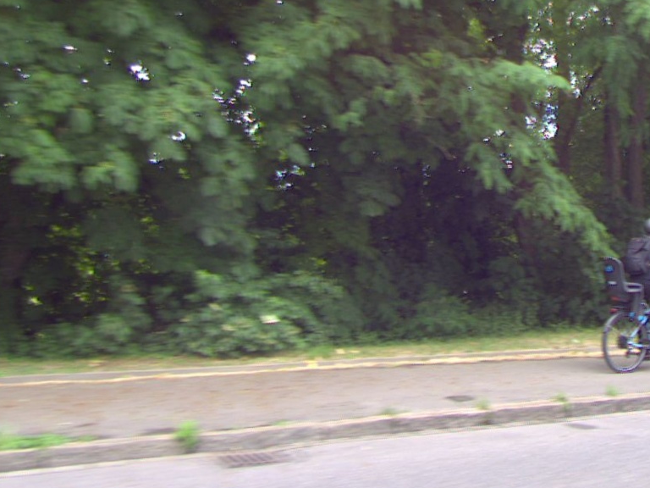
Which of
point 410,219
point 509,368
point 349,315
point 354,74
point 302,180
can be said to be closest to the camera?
point 509,368

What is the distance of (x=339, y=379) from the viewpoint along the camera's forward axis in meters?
8.53

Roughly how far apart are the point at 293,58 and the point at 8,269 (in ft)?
18.0

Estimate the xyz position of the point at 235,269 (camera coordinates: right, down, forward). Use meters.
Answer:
(-1.09, 0.31, 10.45)

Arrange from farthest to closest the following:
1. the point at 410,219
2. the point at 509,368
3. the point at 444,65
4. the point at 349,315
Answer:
1. the point at 410,219
2. the point at 349,315
3. the point at 444,65
4. the point at 509,368

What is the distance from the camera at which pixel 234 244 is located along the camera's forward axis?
457 inches

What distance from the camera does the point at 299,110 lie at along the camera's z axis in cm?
1128

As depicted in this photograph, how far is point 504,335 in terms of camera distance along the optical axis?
1205 cm

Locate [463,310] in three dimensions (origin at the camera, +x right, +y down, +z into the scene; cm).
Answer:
(223, 102, 1322)

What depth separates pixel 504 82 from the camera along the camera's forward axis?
34.5 feet

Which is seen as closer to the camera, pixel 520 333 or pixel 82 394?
pixel 82 394

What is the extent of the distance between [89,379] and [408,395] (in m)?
3.11

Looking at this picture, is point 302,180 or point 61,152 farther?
point 302,180

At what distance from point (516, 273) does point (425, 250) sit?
1.72m

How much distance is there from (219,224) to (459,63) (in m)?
3.63

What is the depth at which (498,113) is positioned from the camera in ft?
35.3

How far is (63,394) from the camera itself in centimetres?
754

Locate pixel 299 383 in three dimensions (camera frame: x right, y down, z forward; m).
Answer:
(-0.24, 1.33, 8.29)

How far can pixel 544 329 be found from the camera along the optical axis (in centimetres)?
1232

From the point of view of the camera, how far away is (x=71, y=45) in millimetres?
8809

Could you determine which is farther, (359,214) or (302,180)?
(302,180)

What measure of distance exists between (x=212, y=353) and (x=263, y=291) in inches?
55.2

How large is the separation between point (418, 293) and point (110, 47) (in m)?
7.45
